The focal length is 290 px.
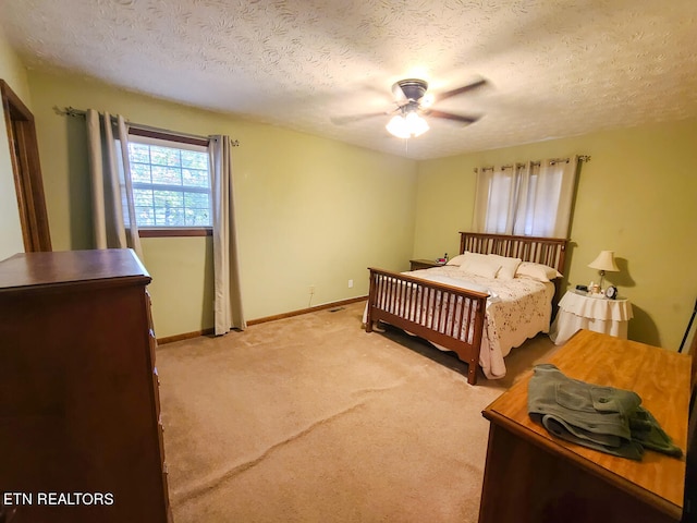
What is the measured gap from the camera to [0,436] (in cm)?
75

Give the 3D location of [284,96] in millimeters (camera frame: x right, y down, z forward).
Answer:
(-546, -1414, 2504)

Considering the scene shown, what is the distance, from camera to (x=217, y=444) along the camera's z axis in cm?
171

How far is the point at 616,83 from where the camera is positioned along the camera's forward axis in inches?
81.1

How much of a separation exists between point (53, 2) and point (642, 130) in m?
4.70

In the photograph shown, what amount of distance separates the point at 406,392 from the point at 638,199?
3150 mm

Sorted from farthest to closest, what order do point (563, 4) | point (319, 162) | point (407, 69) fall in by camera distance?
point (319, 162) → point (407, 69) → point (563, 4)

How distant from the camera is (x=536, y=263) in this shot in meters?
3.65

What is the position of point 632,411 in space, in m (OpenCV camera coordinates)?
(0.79, 0.42, 0.82)

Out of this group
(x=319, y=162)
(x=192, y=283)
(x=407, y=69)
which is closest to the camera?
(x=407, y=69)

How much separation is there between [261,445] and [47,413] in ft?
3.83

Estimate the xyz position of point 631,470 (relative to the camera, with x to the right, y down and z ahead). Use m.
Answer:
(0.68, 0.50, 0.70)

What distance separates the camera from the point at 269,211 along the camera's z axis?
137 inches

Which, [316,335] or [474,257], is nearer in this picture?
[316,335]

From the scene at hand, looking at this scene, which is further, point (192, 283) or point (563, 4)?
point (192, 283)

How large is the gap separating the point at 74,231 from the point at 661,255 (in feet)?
18.0

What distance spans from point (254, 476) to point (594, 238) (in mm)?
4014

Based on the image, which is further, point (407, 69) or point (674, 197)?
point (674, 197)

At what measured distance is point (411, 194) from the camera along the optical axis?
5051 millimetres

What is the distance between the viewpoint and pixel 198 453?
64.4 inches

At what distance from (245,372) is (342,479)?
4.27 feet

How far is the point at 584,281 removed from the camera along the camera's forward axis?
3428 millimetres

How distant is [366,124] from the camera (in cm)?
322
